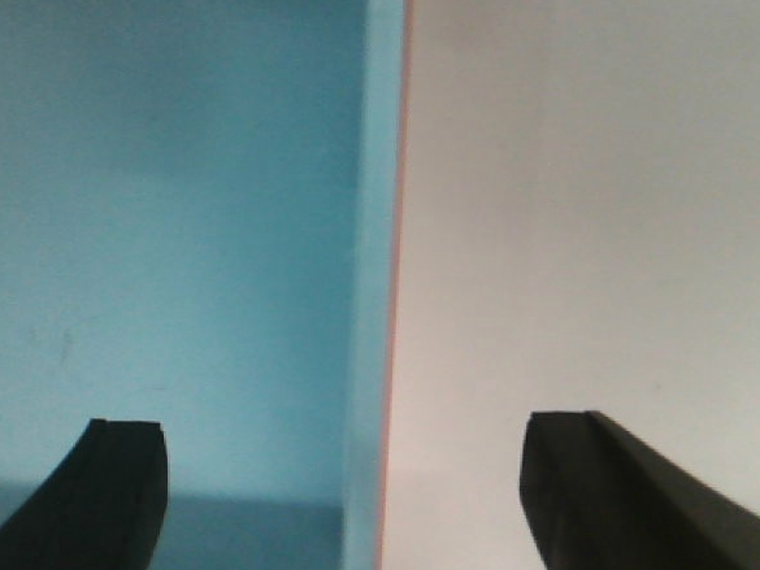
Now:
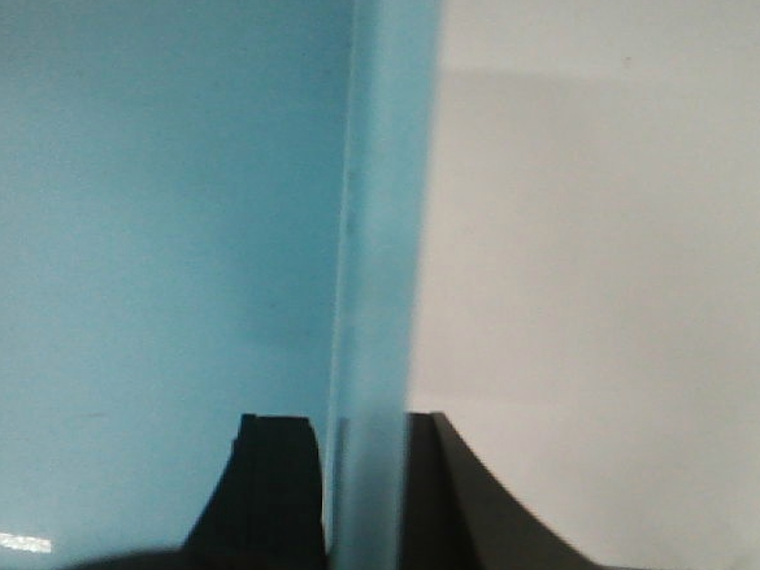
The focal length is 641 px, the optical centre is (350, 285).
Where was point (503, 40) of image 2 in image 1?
[478, 389]
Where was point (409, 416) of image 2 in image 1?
on the gripper
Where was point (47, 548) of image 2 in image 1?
out of view
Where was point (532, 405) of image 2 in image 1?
out of view
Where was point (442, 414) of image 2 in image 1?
on the gripper
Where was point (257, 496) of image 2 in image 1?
on the gripper
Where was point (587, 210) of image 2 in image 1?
out of view
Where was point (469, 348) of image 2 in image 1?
out of view
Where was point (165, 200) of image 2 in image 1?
out of view
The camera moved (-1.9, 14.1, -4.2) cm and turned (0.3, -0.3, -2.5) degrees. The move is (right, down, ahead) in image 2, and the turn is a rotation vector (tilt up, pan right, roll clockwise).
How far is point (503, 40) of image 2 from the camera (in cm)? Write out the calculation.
Same point in image 1: (478, 389)
Lens distortion: small
Corrected for the turn = (478, 389) rotated by (-0.3, 0.3, 2.5) degrees = (477, 398)
Disparity in y = 398 − 40 = 358 px
Pixels from centre = 398 − 285 = 113 px
Depth = (focal length × move down − pixels from centre × move ahead) / disparity = (641 × 14.1 − 113 × (-4.2)) / 358 = (9038.1 − (-474.6)) / 358 = 9512.7 / 358 = 26.6 cm
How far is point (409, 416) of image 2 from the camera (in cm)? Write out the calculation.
Same point in image 1: it moves with the camera, so can't triangulate
Estimated depth ≈ 10.4 cm
